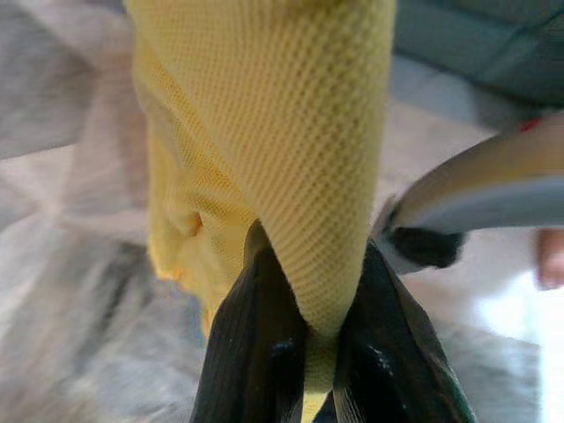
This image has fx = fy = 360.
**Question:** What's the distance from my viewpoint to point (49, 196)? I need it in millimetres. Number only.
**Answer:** 748

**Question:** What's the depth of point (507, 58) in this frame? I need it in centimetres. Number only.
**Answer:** 92.2

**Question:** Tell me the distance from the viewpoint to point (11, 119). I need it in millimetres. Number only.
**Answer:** 804

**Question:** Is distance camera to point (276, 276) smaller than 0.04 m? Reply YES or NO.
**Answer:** NO

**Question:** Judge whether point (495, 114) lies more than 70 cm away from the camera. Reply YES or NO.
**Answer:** YES

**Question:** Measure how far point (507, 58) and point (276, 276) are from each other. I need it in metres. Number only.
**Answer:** 1.117

